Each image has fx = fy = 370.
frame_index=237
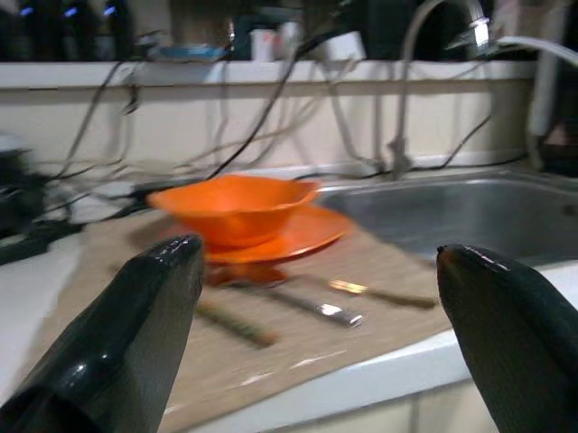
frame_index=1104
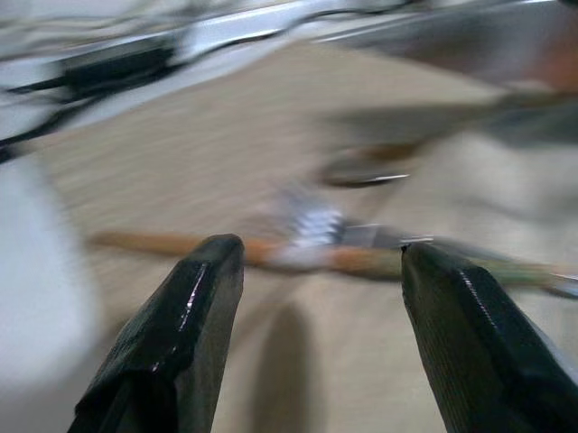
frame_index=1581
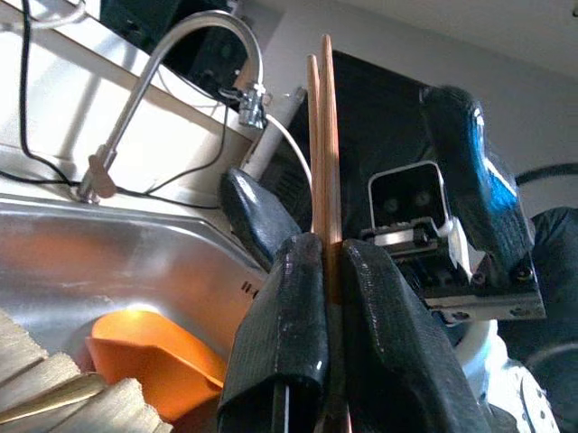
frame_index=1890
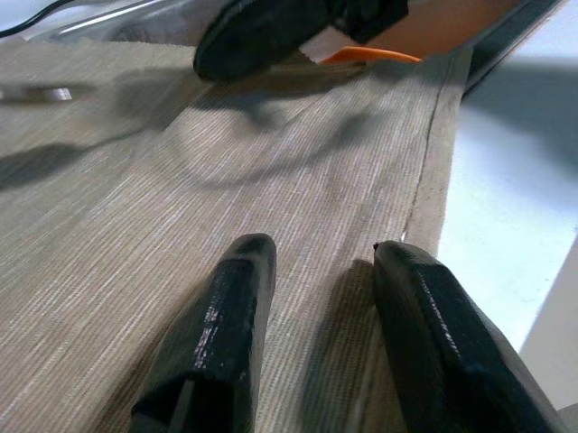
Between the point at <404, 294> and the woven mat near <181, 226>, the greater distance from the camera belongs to the woven mat near <181, 226>.
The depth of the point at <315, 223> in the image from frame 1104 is 20.1 cm.
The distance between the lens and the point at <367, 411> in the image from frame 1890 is 8.2 cm.
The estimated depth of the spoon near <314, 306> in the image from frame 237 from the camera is 30.6 cm.
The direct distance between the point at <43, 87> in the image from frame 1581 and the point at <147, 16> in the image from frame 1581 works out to 23.9 cm.
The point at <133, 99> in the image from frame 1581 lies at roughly 50.8 cm from the camera.
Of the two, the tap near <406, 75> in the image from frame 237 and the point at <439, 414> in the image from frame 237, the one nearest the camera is the point at <439, 414> in the image from frame 237.
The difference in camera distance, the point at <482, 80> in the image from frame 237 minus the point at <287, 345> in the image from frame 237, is 53.6 cm.
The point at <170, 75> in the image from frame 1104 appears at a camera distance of 41.8 cm.
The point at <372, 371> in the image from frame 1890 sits 8.8 cm from the camera.
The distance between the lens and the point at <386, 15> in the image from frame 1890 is 16.4 cm.
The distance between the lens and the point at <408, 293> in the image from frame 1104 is 9.9 cm.
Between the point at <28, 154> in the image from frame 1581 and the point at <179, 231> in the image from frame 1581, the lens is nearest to the point at <28, 154> in the image from frame 1581.
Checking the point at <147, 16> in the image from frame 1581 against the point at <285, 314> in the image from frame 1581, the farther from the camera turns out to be the point at <147, 16> in the image from frame 1581.
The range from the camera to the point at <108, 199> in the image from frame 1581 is 59.1 cm.
